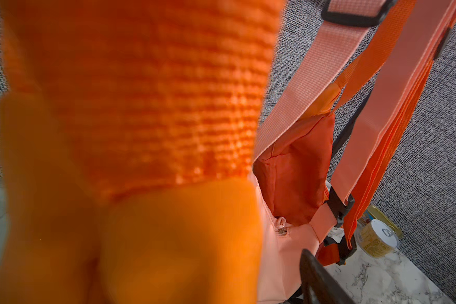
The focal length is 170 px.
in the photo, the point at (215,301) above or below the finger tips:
below
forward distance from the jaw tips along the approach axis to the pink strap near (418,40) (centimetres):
11.6
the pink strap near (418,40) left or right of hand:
right
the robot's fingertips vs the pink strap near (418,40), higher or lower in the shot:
lower
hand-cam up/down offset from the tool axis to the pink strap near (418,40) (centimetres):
up: 10.6
